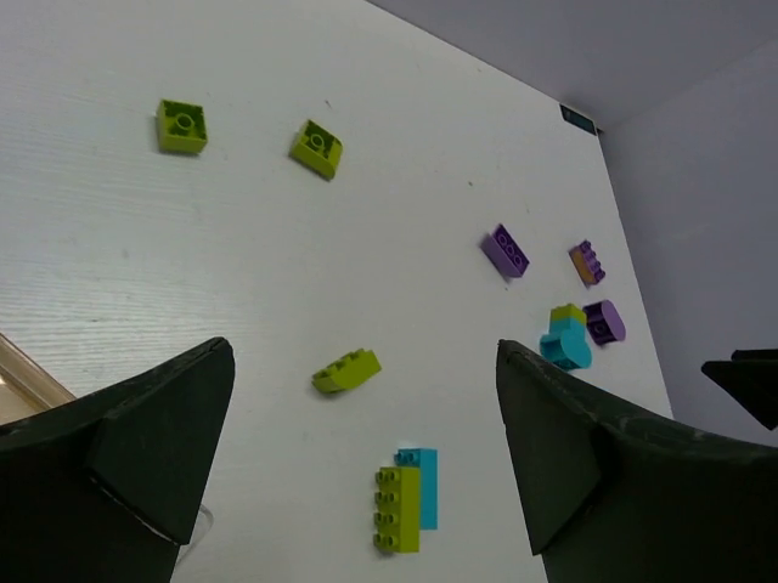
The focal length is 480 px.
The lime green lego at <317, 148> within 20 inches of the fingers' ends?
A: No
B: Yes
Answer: B
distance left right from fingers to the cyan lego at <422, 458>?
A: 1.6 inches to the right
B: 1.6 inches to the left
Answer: A
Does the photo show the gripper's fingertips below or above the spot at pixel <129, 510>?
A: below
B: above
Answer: B
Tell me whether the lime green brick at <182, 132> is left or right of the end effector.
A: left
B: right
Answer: A
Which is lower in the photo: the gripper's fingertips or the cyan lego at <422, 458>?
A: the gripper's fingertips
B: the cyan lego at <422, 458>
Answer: B
